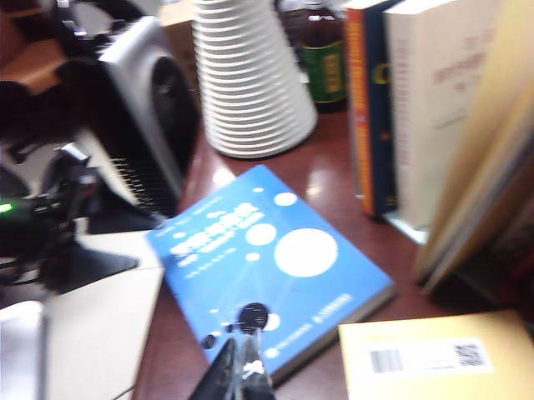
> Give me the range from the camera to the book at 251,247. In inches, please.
16.2
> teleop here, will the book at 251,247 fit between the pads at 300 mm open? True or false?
True.
